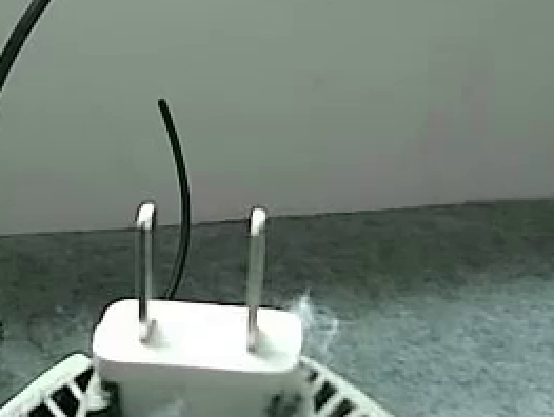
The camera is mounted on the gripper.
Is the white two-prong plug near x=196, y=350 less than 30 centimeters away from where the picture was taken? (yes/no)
Yes.
